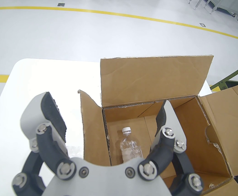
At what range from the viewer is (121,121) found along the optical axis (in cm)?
43.2

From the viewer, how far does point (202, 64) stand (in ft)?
0.97

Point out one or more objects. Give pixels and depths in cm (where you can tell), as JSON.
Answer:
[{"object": "box", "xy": [155, 81], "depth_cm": 28.1}, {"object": "water bottle", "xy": [130, 147]}]

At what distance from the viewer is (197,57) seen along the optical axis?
279 mm

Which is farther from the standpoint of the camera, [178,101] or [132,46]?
[132,46]

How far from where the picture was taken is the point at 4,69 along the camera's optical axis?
3.281ft

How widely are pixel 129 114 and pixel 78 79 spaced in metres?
0.27

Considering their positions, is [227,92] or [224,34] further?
[224,34]

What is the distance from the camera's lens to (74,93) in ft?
1.46

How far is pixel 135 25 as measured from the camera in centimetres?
182.4

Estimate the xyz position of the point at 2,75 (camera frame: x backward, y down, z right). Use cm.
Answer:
(-97.0, -23.5, -122.9)

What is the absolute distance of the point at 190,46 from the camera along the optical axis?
74.63 inches

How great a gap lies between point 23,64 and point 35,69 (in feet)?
0.22

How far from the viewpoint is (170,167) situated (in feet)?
1.32

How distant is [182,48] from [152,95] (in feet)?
6.45

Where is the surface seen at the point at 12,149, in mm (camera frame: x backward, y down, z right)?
(-314, 172, -355)

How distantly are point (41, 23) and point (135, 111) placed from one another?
6.259 ft

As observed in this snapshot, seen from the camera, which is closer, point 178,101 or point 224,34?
point 178,101
